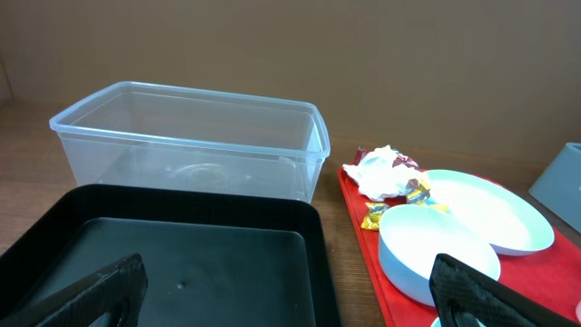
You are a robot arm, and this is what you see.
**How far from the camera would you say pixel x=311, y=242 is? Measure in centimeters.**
The depth of pixel x=311, y=242 is 32.5 cm.

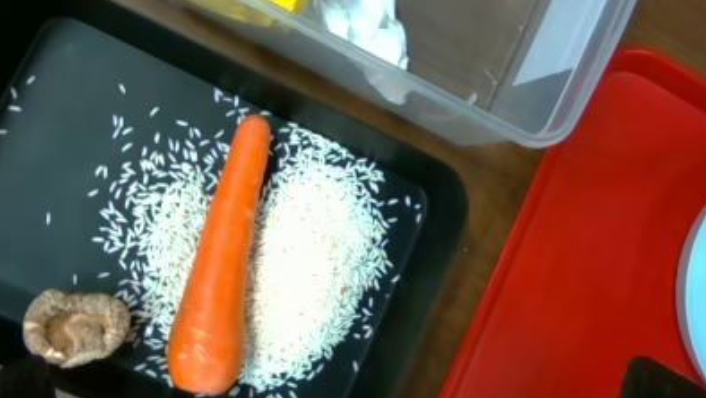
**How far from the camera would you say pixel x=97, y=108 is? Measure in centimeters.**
The depth of pixel x=97, y=108 is 32.4 cm.

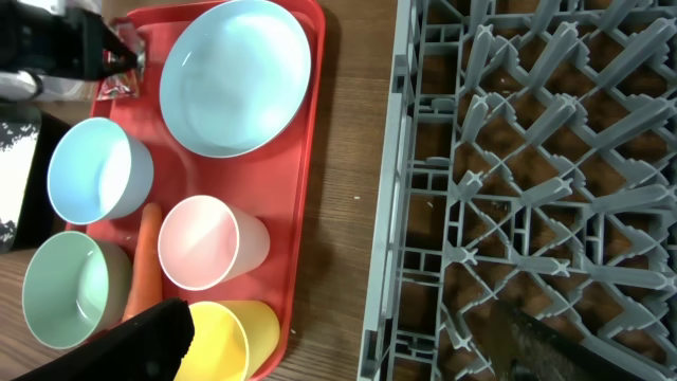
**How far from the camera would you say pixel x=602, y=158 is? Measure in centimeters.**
The depth of pixel x=602, y=158 is 28.4 cm.

